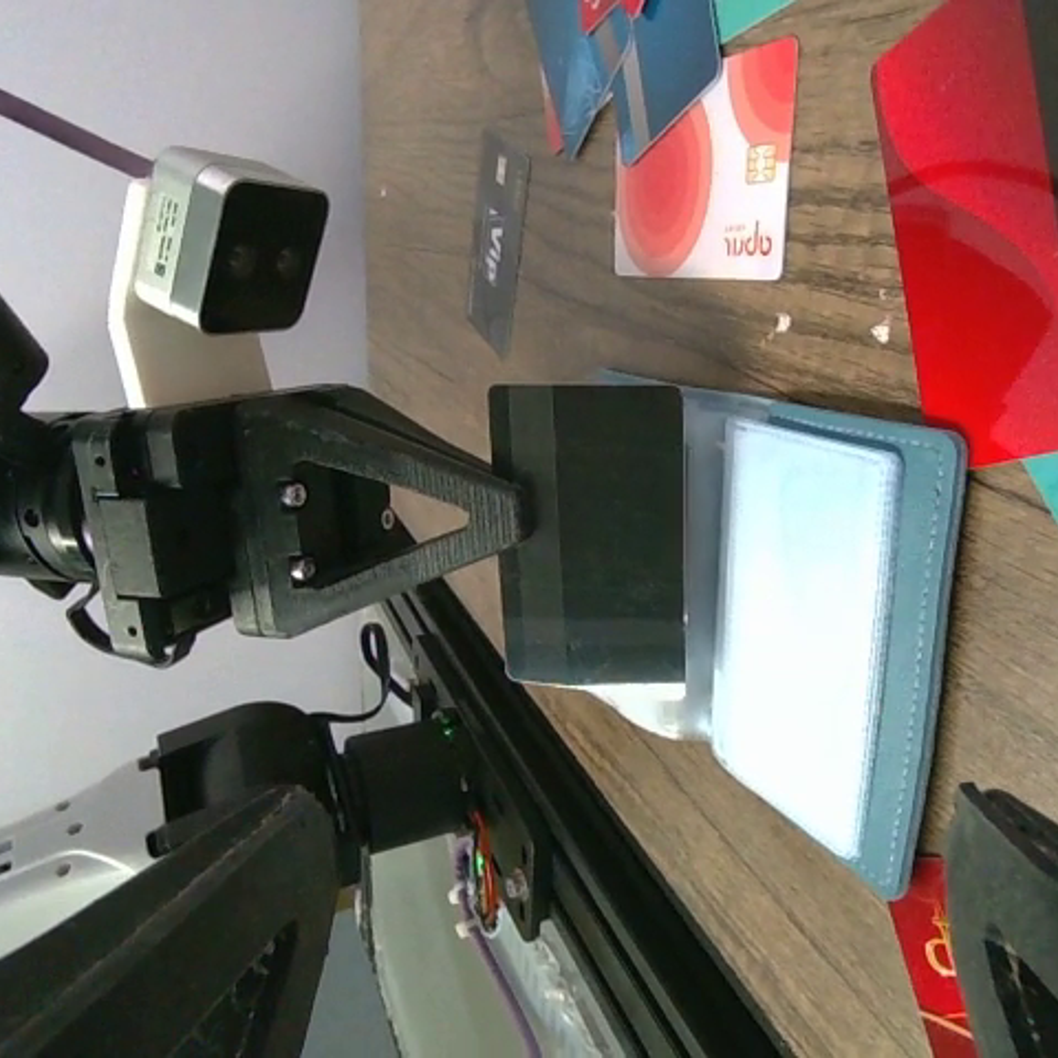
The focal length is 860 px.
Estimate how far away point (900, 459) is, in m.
0.173
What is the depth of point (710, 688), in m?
0.245
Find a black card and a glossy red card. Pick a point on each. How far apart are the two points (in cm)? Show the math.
Black card: at (501, 203), depth ≈ 35.7 cm
Glossy red card: at (1015, 104), depth ≈ 14.7 cm
Gap in the image plane ≈ 13.4 cm
Depth gap = 35.7 - 14.7 = 21.0 cm
Straight-line distance = √(gap in the image plane² + depth gap²) = √(13.4² + 21.0²) = 24.9 cm
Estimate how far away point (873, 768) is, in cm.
18.9
